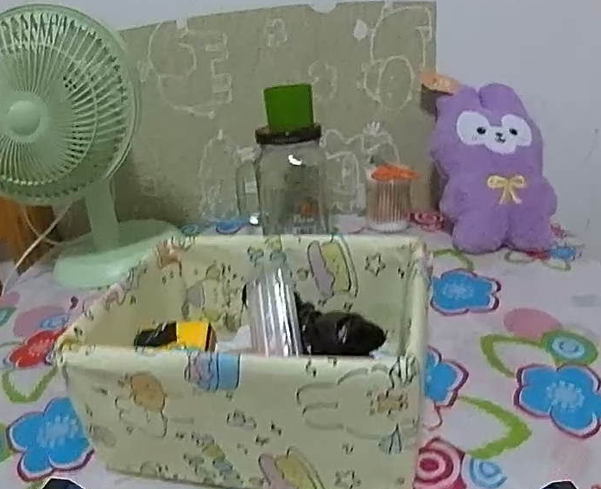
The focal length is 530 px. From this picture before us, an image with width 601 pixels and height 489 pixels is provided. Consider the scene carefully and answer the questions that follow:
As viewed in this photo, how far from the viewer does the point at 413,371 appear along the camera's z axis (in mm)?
227

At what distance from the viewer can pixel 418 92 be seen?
0.661 metres

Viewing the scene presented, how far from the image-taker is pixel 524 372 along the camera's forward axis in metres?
0.363

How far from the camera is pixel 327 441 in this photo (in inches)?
9.74

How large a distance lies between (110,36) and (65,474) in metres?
0.388

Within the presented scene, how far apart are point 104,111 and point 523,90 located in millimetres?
512

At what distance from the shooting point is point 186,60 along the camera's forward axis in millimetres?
666

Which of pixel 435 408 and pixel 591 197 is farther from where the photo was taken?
pixel 591 197

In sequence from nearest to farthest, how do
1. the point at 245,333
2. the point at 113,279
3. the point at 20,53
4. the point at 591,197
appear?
1. the point at 245,333
2. the point at 20,53
3. the point at 113,279
4. the point at 591,197

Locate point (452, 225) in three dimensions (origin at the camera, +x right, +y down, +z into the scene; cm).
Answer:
(19.0, -2.8, 65.0)

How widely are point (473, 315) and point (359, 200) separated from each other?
0.305 meters

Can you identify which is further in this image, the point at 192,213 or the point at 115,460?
the point at 192,213

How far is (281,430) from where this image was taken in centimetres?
25.1

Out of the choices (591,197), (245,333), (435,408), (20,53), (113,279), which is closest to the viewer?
(435,408)

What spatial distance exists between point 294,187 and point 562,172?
38.8 cm

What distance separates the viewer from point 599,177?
676 millimetres

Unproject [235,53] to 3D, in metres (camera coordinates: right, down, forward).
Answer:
(-0.084, -0.250, 0.660)

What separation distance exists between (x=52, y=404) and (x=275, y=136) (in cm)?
34.1

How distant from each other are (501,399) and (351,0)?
510 mm

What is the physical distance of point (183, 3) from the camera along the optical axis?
2.086ft

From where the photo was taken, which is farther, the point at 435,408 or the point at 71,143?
the point at 71,143

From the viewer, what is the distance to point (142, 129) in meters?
0.703

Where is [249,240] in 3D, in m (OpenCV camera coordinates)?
(-0.037, -0.003, 0.385)
